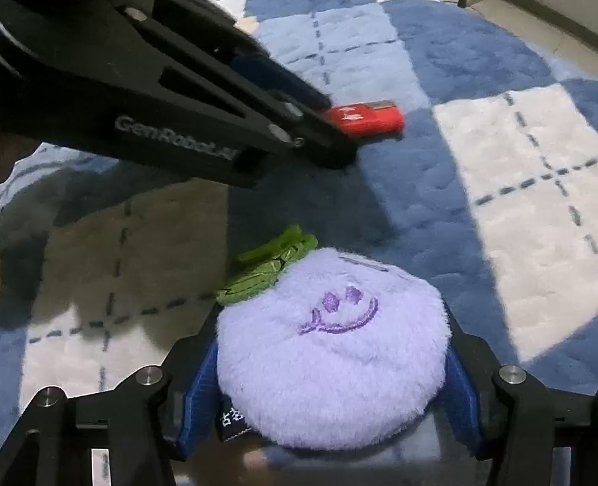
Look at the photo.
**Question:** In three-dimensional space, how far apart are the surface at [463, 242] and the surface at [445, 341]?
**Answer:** Approximately 7.1 centimeters

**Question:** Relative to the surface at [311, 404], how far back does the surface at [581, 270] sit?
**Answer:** Approximately 4.4 centimeters

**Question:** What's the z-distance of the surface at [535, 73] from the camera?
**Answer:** Approximately 20.8 centimeters

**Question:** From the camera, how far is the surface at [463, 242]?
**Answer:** Approximately 15.4 centimeters

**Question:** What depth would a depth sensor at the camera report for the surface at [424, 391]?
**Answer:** Approximately 9.2 centimeters

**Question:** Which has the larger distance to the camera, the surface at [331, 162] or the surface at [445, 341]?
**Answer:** The surface at [331, 162]

